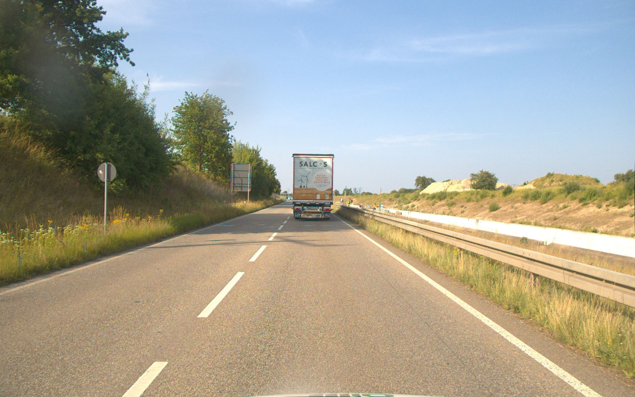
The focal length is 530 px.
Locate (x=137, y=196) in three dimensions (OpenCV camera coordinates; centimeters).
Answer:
(-1060, 6, 3054)

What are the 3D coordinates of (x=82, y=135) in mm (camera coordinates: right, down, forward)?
(-12216, -2916, 27107)

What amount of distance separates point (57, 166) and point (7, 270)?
16.9 m

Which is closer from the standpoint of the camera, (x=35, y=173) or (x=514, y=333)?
(x=514, y=333)

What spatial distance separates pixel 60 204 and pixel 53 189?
1.56 meters

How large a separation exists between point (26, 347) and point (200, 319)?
6.40ft

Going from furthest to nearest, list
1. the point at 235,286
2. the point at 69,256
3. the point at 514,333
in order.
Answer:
the point at 69,256
the point at 235,286
the point at 514,333

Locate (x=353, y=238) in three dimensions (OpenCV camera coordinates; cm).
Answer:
(114, 152, 1961)

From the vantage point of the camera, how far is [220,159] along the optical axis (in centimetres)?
6814

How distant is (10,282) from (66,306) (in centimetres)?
286

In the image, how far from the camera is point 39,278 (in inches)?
409

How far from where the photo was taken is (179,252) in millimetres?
14925

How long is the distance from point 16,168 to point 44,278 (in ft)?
44.2

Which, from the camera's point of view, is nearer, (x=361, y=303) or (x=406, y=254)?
(x=361, y=303)

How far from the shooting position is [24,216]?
17595 millimetres

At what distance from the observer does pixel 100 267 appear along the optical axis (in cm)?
1202

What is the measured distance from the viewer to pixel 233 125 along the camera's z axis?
227ft

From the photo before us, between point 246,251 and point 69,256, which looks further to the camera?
point 246,251

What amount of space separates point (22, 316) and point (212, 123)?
62754 millimetres

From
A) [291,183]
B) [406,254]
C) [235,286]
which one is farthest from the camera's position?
[291,183]

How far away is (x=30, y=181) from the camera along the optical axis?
835 inches

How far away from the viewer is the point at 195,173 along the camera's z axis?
65.0 meters

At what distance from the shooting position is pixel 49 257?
451 inches
